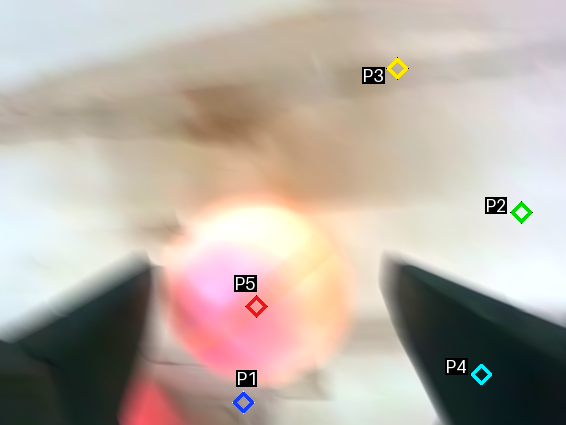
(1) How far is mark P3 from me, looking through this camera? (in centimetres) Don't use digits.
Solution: eleven centimetres
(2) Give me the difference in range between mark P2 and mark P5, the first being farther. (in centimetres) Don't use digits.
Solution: three centimetres
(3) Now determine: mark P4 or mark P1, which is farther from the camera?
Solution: mark P1
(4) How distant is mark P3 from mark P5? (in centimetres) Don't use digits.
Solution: eight centimetres
